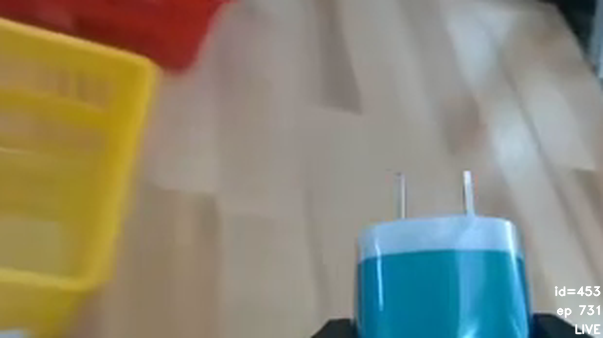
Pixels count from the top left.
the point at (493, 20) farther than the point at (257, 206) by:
22 cm.
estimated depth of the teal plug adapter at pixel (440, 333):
9 cm.
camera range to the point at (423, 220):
10 cm.
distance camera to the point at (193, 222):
29 cm.
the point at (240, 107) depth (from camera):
35 cm.
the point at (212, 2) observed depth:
32 cm.
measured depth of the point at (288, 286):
28 cm.
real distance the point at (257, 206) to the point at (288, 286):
5 cm.
